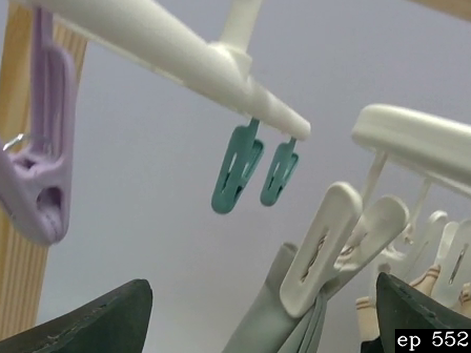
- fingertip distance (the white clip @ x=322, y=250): 2.5 cm.
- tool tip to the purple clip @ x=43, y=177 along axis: 0.7 cm.
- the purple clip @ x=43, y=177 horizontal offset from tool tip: 6.1 cm to the left.
